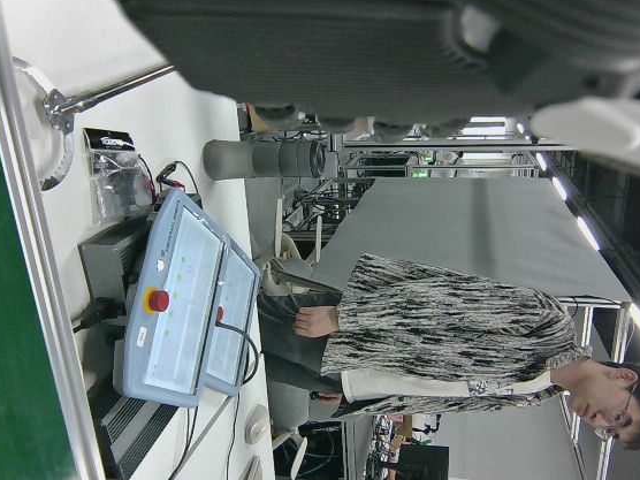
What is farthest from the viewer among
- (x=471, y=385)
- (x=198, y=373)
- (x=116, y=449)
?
(x=471, y=385)

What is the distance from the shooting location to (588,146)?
0.338 ft

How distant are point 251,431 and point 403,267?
0.594m

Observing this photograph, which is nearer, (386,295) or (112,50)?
(112,50)

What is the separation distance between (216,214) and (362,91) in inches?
40.80

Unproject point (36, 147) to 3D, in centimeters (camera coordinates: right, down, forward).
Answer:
(-32.9, -10.7, 63.1)

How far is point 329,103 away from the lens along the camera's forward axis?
0.332 feet

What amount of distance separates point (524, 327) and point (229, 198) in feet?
2.699

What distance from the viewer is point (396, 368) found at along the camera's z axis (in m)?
1.396

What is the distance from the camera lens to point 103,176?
2.488 ft

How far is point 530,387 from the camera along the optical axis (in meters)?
1.358

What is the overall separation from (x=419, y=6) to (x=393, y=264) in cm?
145.0

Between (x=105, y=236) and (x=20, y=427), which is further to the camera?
(x=105, y=236)

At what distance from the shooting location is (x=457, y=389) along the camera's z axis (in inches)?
54.10

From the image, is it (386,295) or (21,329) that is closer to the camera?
(21,329)

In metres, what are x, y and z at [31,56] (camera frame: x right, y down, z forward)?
(-0.337, -0.214, 0.637)

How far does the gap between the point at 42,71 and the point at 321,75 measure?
67.5 cm

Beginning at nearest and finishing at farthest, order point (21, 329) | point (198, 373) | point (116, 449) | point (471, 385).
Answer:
point (21, 329) → point (116, 449) → point (198, 373) → point (471, 385)

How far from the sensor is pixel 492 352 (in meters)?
1.361

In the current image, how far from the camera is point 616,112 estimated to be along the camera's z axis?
0.294 ft

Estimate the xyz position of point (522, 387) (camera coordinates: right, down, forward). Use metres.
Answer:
(0.525, 0.383, 1.359)

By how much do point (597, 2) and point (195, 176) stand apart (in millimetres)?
1002

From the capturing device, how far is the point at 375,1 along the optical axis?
0.248 feet
